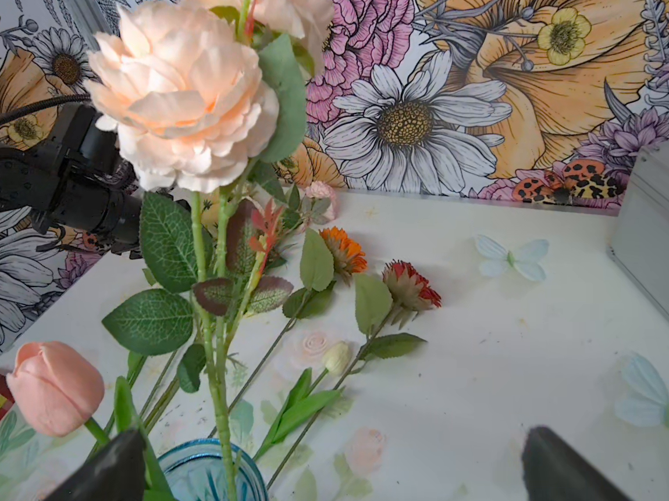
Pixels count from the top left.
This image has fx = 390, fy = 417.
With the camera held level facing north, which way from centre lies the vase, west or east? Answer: west
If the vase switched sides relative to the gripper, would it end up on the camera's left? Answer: no
